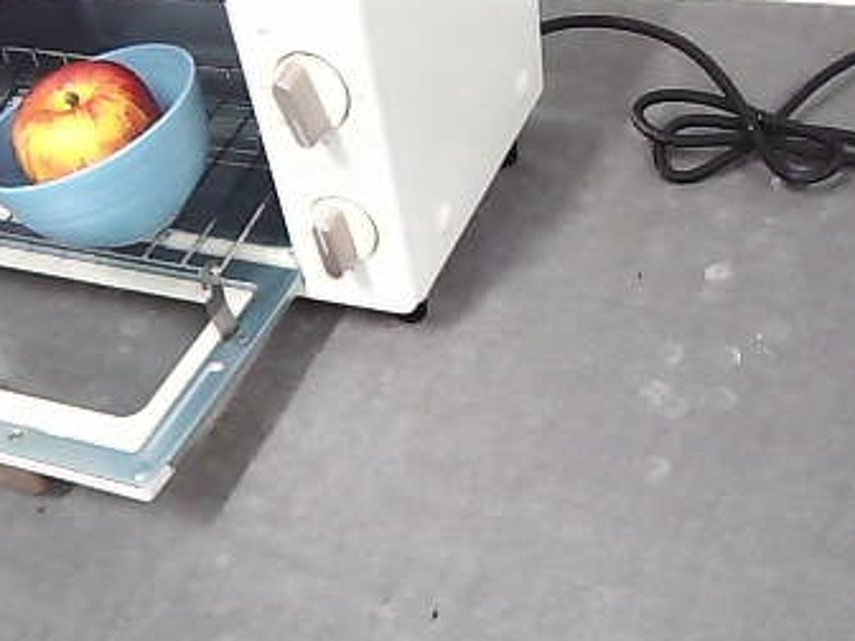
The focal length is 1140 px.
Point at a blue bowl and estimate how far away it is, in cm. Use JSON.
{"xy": [118, 202], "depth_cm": 53.0}
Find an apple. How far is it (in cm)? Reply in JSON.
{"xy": [90, 108], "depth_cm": 53.7}
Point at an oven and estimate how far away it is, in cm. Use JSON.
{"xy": [354, 26], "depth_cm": 46.9}
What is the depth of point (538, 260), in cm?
64.3
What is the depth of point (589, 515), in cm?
52.7
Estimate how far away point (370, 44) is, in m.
0.48
